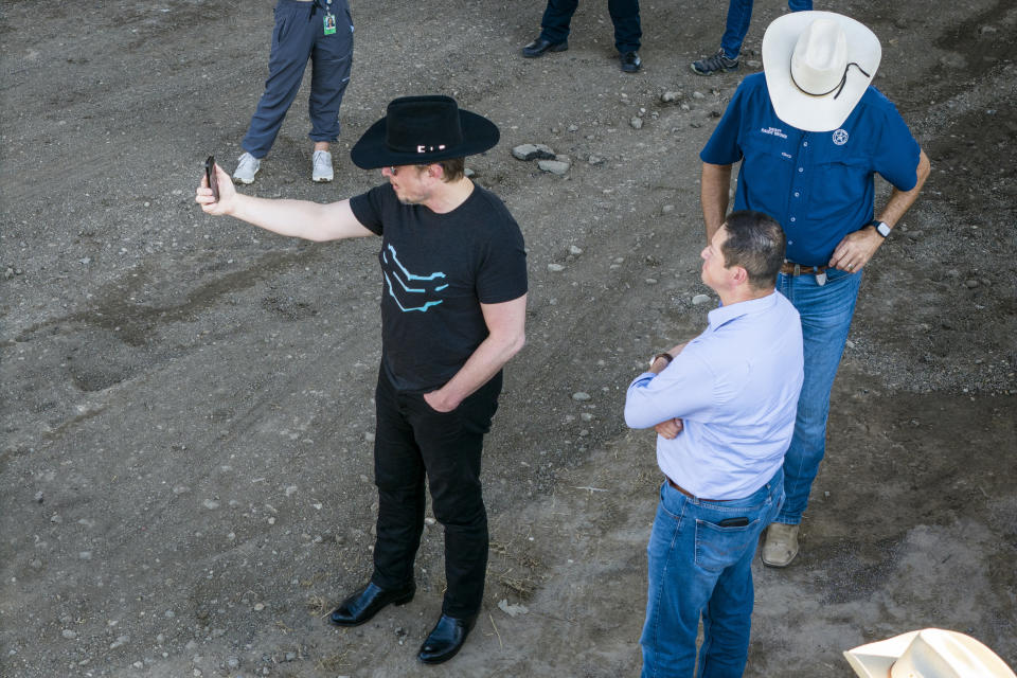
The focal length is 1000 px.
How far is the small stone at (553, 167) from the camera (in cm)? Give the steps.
Edge pixels: (537, 162), (568, 170)
Actual span: about 25.8 cm
Span in the image = sqrt((568 - 537)^2 + (170 - 162)^2) = 32 px
Depth = focal length * actual span / span in the image = 1000 * 25.8 / 32 = 806.2 cm
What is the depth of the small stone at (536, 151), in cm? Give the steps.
Edge pixels: (511, 152), (554, 152)
Actual span: about 34.7 cm
Span in the image = 554 - 511 = 43 px
Depth = focal length * actual span / span in the image = 1000 * 34.7 / 43 = 807.0 cm
